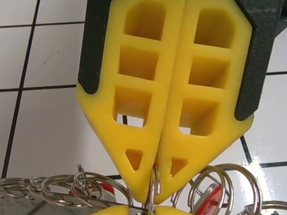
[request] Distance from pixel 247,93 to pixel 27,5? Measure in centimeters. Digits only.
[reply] 36.6
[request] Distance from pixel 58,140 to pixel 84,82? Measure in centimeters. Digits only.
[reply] 19.1
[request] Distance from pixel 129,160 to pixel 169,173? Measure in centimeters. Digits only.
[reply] 1.2
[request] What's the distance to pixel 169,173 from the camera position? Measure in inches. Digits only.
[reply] 3.5
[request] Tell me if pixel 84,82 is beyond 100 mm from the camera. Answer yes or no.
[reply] no
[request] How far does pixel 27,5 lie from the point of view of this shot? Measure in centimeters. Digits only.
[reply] 38.1
